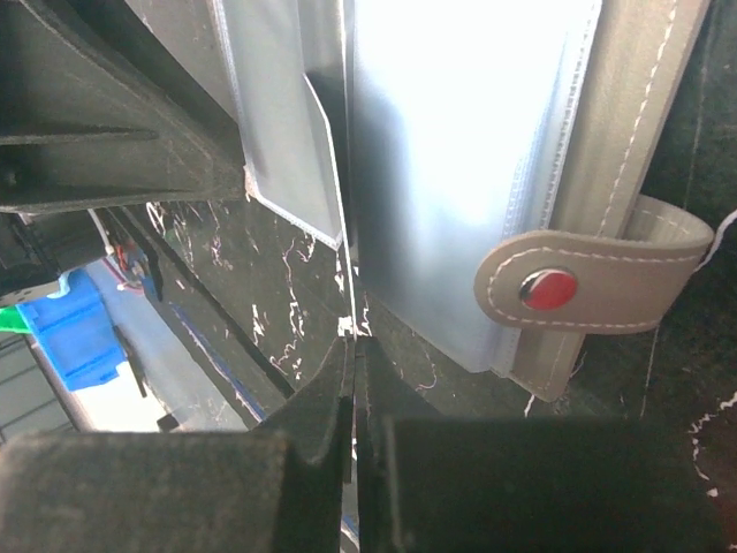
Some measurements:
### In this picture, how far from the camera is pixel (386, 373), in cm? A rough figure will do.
11 cm.

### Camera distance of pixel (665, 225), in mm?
93 mm.

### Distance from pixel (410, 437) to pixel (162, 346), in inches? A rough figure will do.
25 in.

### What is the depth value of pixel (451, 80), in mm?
102 mm.

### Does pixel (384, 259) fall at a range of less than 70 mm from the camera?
No.

